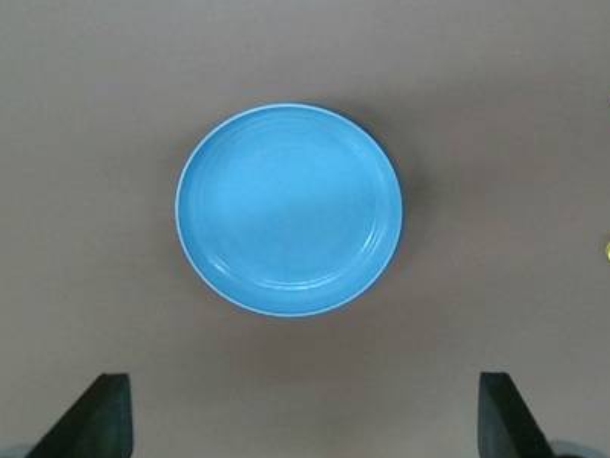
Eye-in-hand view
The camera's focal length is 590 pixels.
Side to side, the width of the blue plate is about 19.7 cm.
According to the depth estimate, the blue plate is 53.4 cm from the camera.
